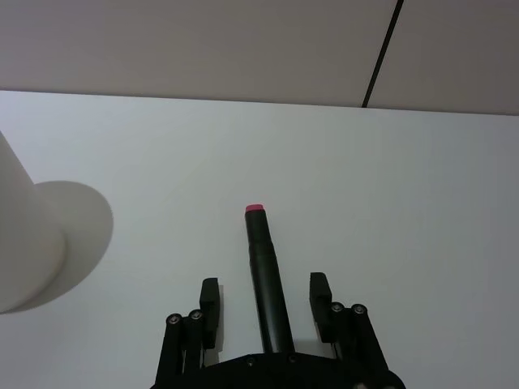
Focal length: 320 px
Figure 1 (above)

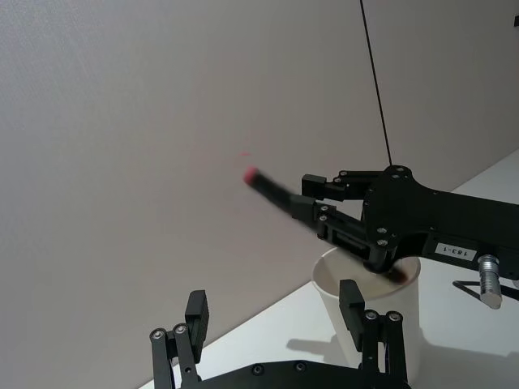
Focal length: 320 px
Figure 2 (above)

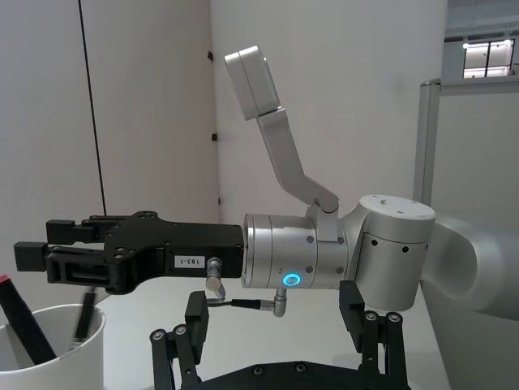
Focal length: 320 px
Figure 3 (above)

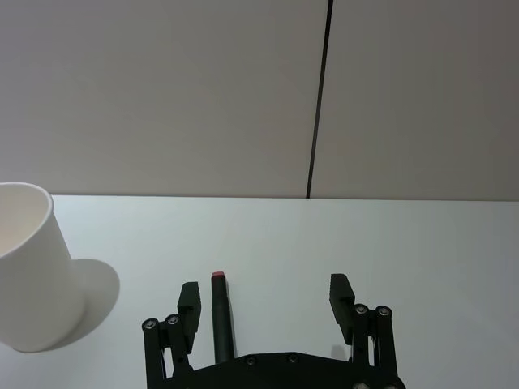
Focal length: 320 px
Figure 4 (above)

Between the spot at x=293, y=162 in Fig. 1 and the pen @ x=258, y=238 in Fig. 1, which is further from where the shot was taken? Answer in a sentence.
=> In terms of distance to the camera, between the pen @ x=258, y=238 in Fig. 1 and the spot at x=293, y=162 in Fig. 1 the larger belongs to the spot at x=293, y=162 in Fig. 1.
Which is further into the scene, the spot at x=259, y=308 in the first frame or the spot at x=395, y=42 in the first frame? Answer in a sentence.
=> Between the spot at x=259, y=308 in the first frame and the spot at x=395, y=42 in the first frame, the greater distance from the camera belongs to the spot at x=395, y=42 in the first frame.
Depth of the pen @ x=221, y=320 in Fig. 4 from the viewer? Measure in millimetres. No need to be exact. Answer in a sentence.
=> Measured from the camera, the pen @ x=221, y=320 in Fig. 4 is 267 millimeters away.
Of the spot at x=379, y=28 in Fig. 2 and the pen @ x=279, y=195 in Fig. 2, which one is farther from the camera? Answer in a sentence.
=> Of the pen @ x=279, y=195 in Fig. 2 and the spot at x=379, y=28 in Fig. 2, the more remote from the camera is the spot at x=379, y=28 in Fig. 2.
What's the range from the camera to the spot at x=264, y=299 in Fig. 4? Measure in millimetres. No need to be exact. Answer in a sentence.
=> The z-distance from the camera to the spot at x=264, y=299 in Fig. 4 is 303 millimeters.
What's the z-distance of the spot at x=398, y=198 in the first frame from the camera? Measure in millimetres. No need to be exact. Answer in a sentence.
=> The depth of the spot at x=398, y=198 in the first frame is 241 millimeters.
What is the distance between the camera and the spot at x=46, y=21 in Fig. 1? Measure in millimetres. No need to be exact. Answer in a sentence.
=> From the look of it, the spot at x=46, y=21 in Fig. 1 is 240 millimeters from the camera.
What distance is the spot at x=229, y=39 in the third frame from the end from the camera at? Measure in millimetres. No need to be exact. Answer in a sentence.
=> From the lens, the spot at x=229, y=39 in the third frame from the end is about 366 millimeters away.
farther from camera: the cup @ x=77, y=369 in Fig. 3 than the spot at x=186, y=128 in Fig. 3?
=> no
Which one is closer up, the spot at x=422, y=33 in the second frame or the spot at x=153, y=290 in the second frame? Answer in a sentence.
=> Of the spot at x=153, y=290 in the second frame and the spot at x=422, y=33 in the second frame, the one nearer the lens is the spot at x=153, y=290 in the second frame.
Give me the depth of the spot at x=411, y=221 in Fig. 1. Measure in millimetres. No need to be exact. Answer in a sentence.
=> The spot at x=411, y=221 in Fig. 1 is at a depth of 232 millimeters.
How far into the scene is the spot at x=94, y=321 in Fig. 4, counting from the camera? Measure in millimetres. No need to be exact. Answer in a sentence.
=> The spot at x=94, y=321 in Fig. 4 sits 281 millimeters from the camera.
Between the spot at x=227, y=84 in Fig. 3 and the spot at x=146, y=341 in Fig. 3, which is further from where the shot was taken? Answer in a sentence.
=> From the camera's viewpoint, the farther of the spot at x=146, y=341 in Fig. 3 and the spot at x=227, y=84 in Fig. 3 is the spot at x=227, y=84 in Fig. 3.
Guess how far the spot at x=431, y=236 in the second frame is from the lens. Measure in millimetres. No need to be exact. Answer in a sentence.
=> The camera sees the spot at x=431, y=236 in the second frame at a depth of 182 millimeters.
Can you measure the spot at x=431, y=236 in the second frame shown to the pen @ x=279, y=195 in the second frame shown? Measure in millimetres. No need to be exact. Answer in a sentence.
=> distance from the spot at x=431, y=236 in the second frame shown to the pen @ x=279, y=195 in the second frame shown is roughly 98 millimeters
